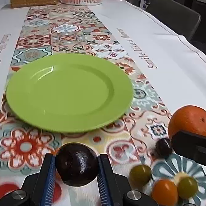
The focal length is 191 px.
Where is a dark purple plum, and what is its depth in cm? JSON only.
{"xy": [76, 163], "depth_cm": 11.0}
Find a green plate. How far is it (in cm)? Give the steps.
Pixel: (68, 91)
Opposite edges: (5, 93), (133, 93)
Span in pixels = 133 - 5 = 128 px
Actual span ≈ 21.4 cm
Distance from the camera = focal length * actual span / span in pixels = 191 * 21.4 / 128 = 31.9 cm
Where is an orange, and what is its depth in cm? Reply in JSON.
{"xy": [191, 121], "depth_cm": 12.1}
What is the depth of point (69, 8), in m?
0.825
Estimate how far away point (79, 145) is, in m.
0.119
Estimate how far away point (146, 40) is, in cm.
55.1
